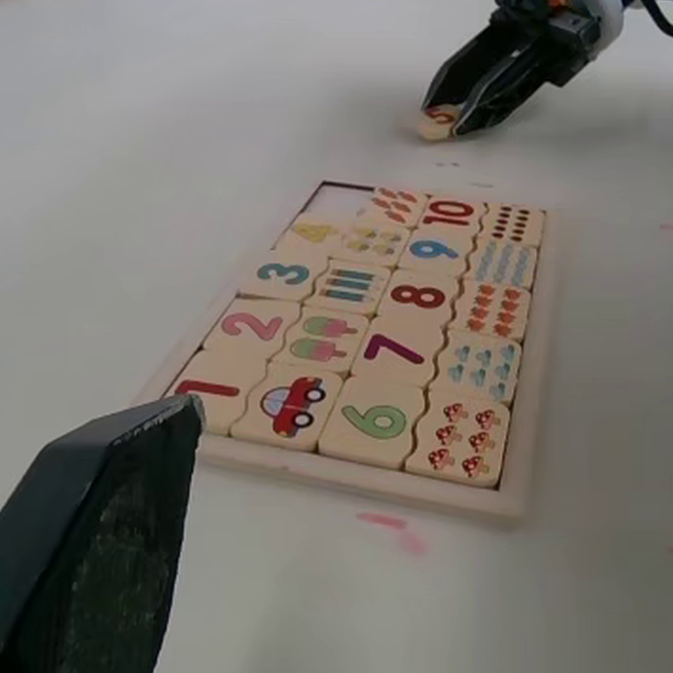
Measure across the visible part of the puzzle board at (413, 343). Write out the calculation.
Real span ≈ 12.6 cm
Edges: (213, 305), (544, 368)
Span in pixels = √((544 − 213)² + (368 − 305)²) = 337 px
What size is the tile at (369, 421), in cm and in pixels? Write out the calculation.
Real span ≈ 2.5 cm
Edges: (333, 413), (411, 430)
Span in pixels = √((411 − 333)² + (430 − 413)²) = 80 px
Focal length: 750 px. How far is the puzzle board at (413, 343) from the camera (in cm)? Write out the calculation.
Depth = focal length × real span / span in pixels = 750 × 12.6 / 337 = 28.0 cm
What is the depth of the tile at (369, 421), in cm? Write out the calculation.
Depth = focal length × real span / span in pixels = 750 × 2.5 / 80 = 23.4 cm
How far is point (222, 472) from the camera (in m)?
0.22
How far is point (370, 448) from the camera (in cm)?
22.7
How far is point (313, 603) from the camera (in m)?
0.19
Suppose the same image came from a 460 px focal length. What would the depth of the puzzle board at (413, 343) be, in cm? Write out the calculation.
Depth = focal length × real span / span in pixels = 460 × 12.6 / 337 = 17.2 cm
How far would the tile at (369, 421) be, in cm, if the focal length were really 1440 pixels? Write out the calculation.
Depth = focal length × real span / span in pixels = 1440 × 2.5 / 80 = 45.0 cm
